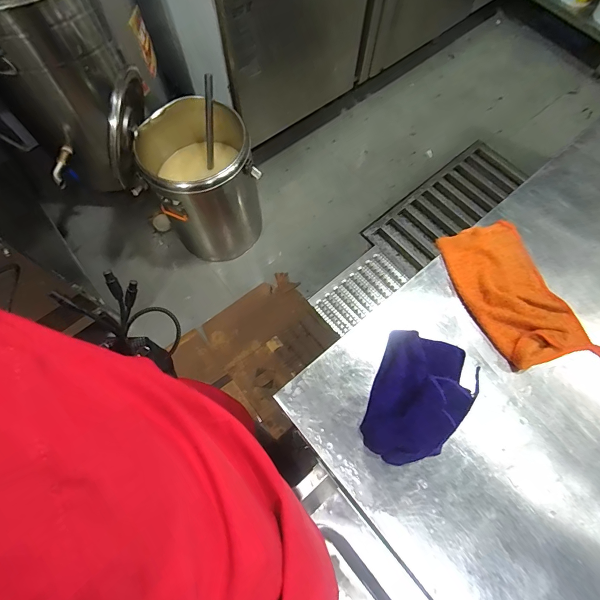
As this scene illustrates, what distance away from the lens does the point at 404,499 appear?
0.497 meters

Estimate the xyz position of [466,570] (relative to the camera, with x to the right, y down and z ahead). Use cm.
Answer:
(21.6, 35.2, 46.6)

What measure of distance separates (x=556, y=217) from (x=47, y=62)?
52.52 inches

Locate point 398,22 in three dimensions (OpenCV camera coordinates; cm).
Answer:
(38.5, -108.6, 140.5)

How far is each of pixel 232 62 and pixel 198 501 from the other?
1325 mm

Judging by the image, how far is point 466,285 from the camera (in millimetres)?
604

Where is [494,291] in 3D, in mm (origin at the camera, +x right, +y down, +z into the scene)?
(321, -14, 591)

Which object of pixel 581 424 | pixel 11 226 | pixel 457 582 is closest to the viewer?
pixel 457 582

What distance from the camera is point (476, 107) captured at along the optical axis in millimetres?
1776

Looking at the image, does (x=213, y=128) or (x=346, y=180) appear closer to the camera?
(x=213, y=128)

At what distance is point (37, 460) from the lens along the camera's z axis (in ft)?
0.307

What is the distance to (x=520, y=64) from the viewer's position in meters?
1.905

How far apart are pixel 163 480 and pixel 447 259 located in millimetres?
596

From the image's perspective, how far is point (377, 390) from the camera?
1.785 ft

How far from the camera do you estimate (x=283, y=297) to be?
1.438 m

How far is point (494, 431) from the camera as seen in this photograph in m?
0.525

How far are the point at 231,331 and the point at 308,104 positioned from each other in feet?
3.417

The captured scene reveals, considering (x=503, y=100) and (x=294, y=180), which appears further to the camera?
(x=503, y=100)

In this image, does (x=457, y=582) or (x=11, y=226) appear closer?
(x=457, y=582)

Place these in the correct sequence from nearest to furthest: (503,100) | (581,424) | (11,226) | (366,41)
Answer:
(581,424), (11,226), (366,41), (503,100)

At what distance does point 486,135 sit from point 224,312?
4.962ft

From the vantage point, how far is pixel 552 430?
0.528 m

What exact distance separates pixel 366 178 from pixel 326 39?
55.5 cm
